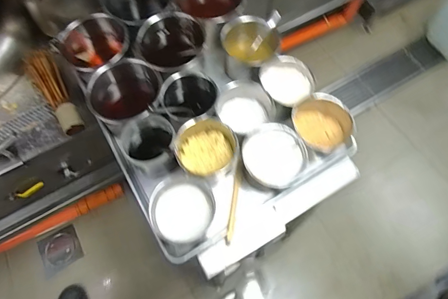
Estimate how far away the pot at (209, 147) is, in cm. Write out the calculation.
Endpoints: (173, 146), (238, 146)
Actual span ≈ 13.5 cm
Apparent span = 238 - 173 = 65 px
Focal length ≈ 360 px
Distance from the camera = focal length · actual span / apparent span = 360 · 13.5 / 65 = 74.8 cm
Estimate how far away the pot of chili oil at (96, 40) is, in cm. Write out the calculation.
Endpoints: (64, 57), (125, 25)
Actual span ≈ 16.6 cm
Apparent span = √((125 - 64)² + (57 - 25)²) = 69 px
Distance from the camera = focal length · actual span / apparent span = 360 · 16.6 / 69 = 86.6 cm
